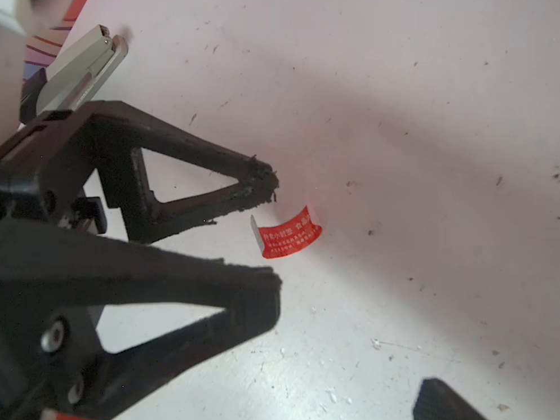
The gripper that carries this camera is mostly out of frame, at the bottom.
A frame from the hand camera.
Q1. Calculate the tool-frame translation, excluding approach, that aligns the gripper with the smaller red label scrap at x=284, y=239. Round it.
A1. Right by 0.03 m, down by 0.05 m.

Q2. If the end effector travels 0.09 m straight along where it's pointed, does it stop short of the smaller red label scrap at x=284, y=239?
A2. Yes.

